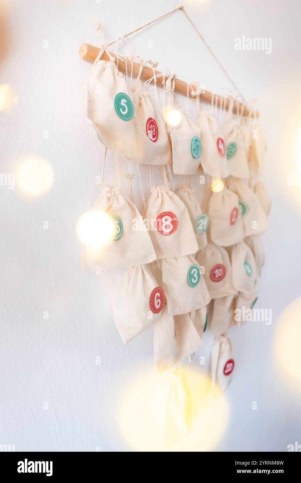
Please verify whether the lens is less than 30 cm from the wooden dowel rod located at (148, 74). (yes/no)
No.
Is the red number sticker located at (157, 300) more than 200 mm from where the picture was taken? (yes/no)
Yes.
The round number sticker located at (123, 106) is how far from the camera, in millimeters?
Around 548 mm.
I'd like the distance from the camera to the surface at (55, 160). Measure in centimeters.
The depth is 57.1 cm.
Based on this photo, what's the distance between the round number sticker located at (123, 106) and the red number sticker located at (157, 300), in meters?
It comes to 0.278 m.
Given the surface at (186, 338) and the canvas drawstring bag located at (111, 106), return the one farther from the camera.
It would be the surface at (186, 338).
